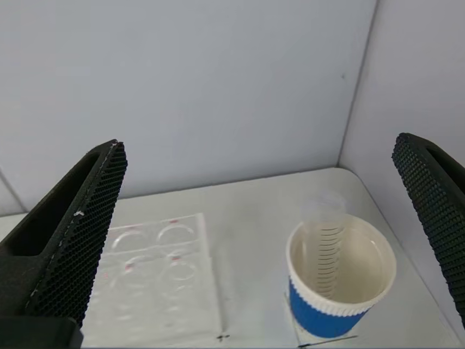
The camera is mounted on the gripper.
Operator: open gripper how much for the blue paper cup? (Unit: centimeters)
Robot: 7.3
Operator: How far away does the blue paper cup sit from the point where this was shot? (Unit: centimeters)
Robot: 28.2
